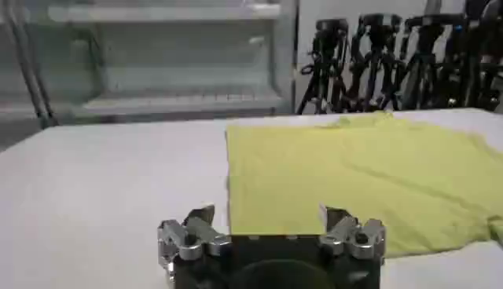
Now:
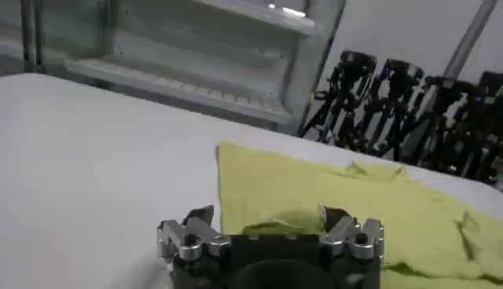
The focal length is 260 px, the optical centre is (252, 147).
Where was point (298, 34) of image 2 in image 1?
[271, 21]
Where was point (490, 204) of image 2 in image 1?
[473, 125]
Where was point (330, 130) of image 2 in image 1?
[324, 100]
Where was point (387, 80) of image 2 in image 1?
[365, 36]
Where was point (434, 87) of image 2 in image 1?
[415, 28]
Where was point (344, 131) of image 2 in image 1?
[336, 96]
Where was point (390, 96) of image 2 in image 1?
[373, 51]
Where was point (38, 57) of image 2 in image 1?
[49, 112]
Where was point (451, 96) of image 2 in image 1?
[434, 32]
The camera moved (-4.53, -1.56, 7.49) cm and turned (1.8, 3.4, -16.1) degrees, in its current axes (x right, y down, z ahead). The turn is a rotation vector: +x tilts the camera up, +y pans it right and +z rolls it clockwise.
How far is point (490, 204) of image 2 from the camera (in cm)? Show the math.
Same point in image 1: (473, 125)
Lens distortion: small
With the camera's turn undone = (473, 125) rotated by (-1.8, -3.4, 16.1) degrees = (445, 191)
Shift in x = 445 - 490 = -45 px
Pixels from centre = 445 - 252 = 193 px
Depth = (focal length * move right - pixels from centre * move ahead) / shift = (260 * (-4.53) - 193 * 7.49) / (-45) = (-1177.8 - 1445.57) / (-45) = -2623.37 / (-45) = 58.3 cm
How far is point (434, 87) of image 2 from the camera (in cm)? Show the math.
Same point in image 1: (415, 28)
Lens distortion: small
With the camera's turn undone = (415, 28) rotated by (-1.8, -3.4, 16.1) degrees = (417, 87)
Shift in x = 417 - 434 = -17 px
Pixels from centre = 417 - 252 = 165 px
Depth = (focal length * move right - pixels from centre * move ahead) / shift = (260 * (-4.53) - 165 * 7.49) / (-17) = (-1177.8 - 1235.85) / (-17) = -2413.65 / (-17) = 142.0 cm
